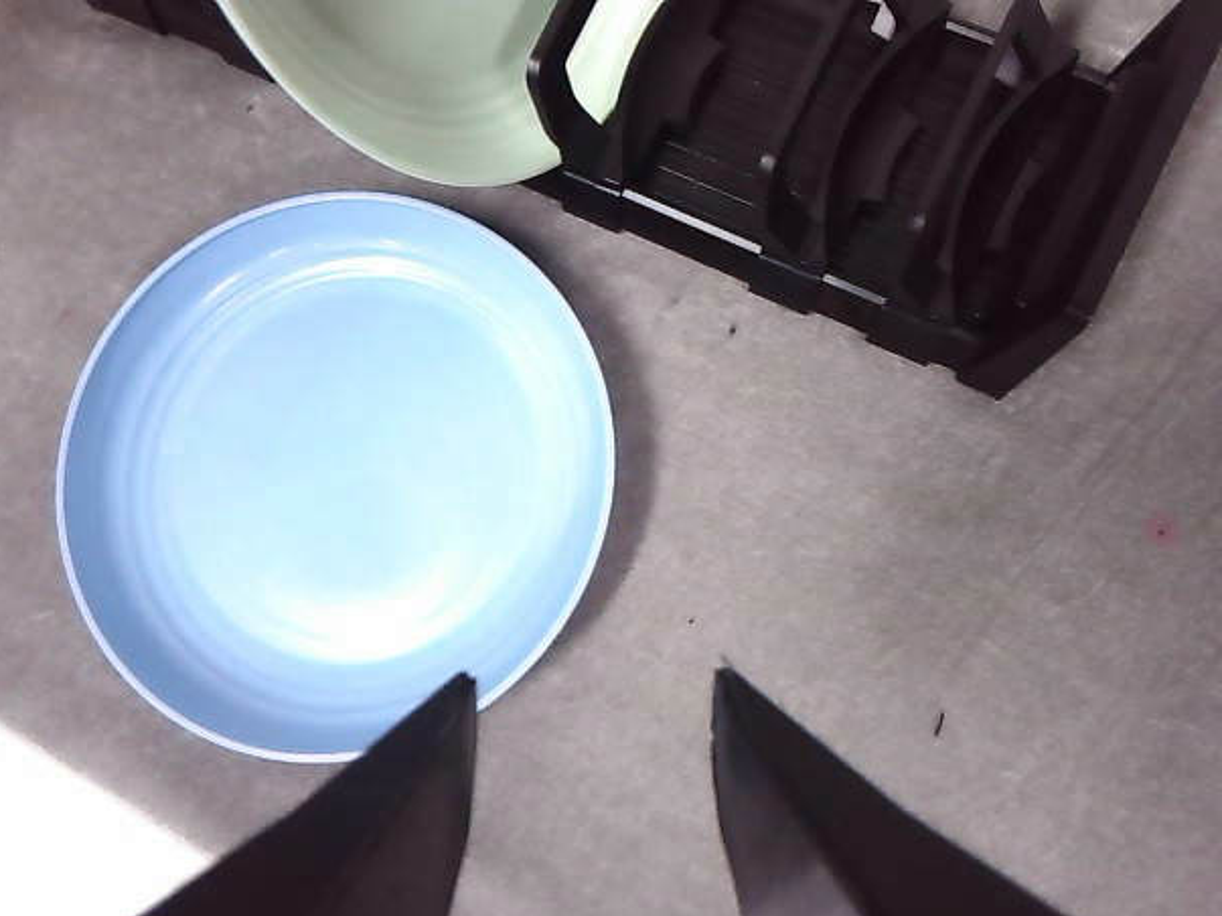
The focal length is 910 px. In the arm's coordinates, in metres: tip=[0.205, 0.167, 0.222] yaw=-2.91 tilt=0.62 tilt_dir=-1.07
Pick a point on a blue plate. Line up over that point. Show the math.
Blue plate: pixel (331, 467)
Going straight down, the gripper lands at: (692, 697)
Offset right in the picture ≈ -0.134 m
Offset up in the picture ≈ 0.083 m
Picture right, in the arm's axes = (cos(yaw), sin(yaw)) = (cos(-2.91), sin(-2.91)) = (-0.973, -0.230)
Picture up, in the arm's axes = (-sin(yaw), cos(yaw)) = (0.230, -0.973)
Move = offset right · picture right + offset up · picture up = -0.134 · (-0.973, -0.230) + 0.083 · (0.230, -0.973) = (0.149, -0.050) m
Target = tip + move = (0.205, 0.167) + (0.149, -0.050) = (0.354, 0.117) m
Length of the move = √(0.149² + (-0.050)²) = 0.157 m
Already lined up (within 0.02 m)? 0.157 ≥ 0.02, so no
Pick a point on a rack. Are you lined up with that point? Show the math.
Rack: pixel (880, 183)
Going straight down, the gripper lands at: (692, 697)
Offset right in the picture ≈ 0.069 m
Offset up in the picture ≈ 0.179 m
Picture right, in the arm's axes = (cos(yaw), sin(yaw)) = (cos(-2.91), sin(-2.91)) = (-0.973, -0.230)
Picture up, in the arm's axes = (-sin(yaw), cos(yaw)) = (0.230, -0.973)
Move = offset right · picture right + offset up · picture up = 0.069 · (-0.973, -0.230) + 0.179 · (0.230, -0.973) = (-0.026, -0.190) m
Target = tip + move = (0.205, 0.167) + (-0.026, -0.190) = (0.179, -0.023) m
Length of the move = √((-0.026)² + (-0.190)²) = 0.192 m
Lined up (within 0.02 m)? 0.192 ≥ 0.02, so no
